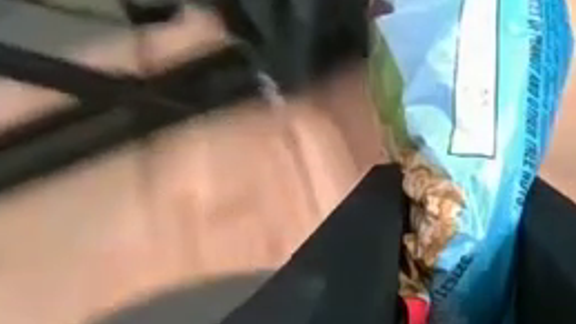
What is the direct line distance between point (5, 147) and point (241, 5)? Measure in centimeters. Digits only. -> 34.0
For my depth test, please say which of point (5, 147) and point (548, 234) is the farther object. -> point (5, 147)
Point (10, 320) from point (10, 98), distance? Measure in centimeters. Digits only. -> 26.8
